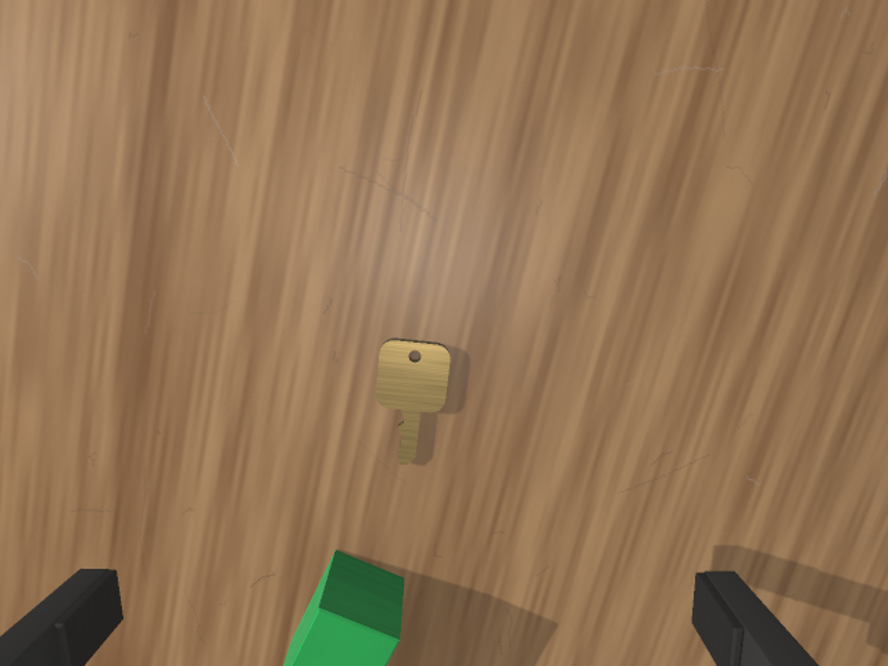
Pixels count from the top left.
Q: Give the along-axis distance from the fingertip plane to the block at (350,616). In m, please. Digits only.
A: 0.058
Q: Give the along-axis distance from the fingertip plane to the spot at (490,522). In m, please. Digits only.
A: 0.090
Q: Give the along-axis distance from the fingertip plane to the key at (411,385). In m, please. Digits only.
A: 0.085
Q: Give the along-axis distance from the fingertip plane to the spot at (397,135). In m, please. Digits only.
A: 0.088
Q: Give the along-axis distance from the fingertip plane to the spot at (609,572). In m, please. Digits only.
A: 0.091
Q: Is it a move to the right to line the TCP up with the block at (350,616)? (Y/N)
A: N
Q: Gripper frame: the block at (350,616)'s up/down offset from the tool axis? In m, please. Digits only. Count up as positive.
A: -0.051
